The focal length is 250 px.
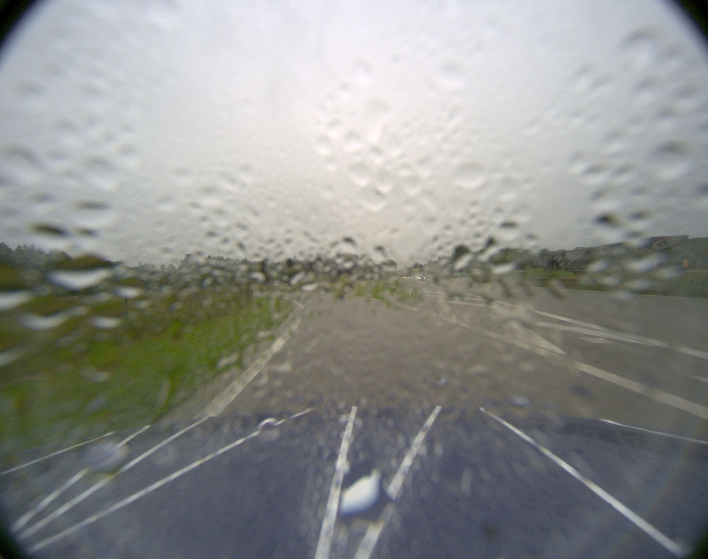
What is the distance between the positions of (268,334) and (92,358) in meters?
4.03

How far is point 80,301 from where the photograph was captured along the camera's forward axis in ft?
138

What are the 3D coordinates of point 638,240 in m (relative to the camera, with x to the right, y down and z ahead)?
(25.46, -3.76, 22.34)

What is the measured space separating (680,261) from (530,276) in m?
9.84

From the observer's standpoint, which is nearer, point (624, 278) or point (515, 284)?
point (624, 278)

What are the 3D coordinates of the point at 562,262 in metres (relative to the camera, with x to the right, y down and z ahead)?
(27.57, -2.56, 33.17)

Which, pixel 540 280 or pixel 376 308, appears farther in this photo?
pixel 540 280

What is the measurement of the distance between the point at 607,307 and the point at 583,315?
8.97ft

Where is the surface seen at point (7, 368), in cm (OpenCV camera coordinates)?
(-651, 162, 465)

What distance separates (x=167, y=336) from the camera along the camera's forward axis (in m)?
8.38

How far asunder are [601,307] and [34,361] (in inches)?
673

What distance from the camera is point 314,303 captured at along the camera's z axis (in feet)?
61.9

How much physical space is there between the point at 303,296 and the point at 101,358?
2208 cm

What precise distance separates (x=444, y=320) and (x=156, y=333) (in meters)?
9.67

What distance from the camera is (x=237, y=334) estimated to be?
8.94 metres

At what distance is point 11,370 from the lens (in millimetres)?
4684

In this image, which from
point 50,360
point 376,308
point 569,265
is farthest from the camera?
point 569,265

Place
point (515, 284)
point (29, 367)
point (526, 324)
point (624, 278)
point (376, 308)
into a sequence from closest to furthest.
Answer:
point (29, 367), point (526, 324), point (376, 308), point (624, 278), point (515, 284)

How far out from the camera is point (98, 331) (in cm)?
702

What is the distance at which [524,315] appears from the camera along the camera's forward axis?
29.8ft

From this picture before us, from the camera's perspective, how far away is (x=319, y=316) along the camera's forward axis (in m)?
11.4

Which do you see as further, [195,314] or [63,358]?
[195,314]

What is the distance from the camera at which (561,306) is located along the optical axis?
35.2 feet
